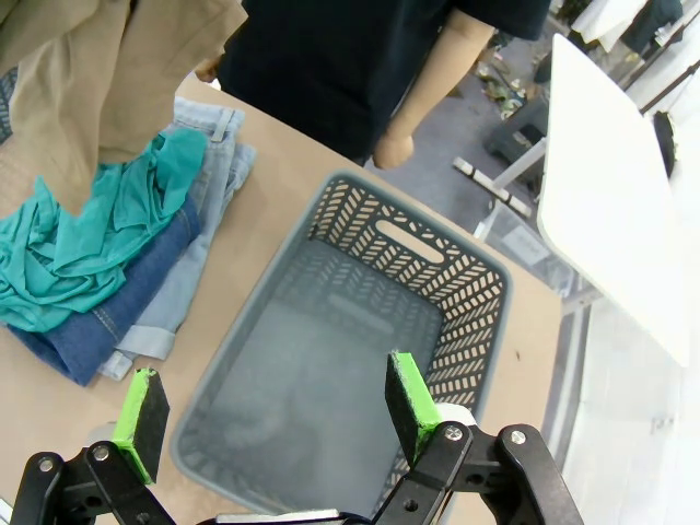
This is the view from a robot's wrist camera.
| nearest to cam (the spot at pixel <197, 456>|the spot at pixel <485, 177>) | The spot at pixel <197, 456> |
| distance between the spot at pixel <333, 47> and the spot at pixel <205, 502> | 570 millimeters |
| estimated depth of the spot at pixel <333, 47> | 486 millimeters |
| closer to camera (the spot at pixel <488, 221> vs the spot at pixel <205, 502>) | The spot at pixel <205, 502> |
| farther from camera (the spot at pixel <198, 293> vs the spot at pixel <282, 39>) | The spot at pixel <282, 39> |
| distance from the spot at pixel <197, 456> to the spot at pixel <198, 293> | 173 millimeters |
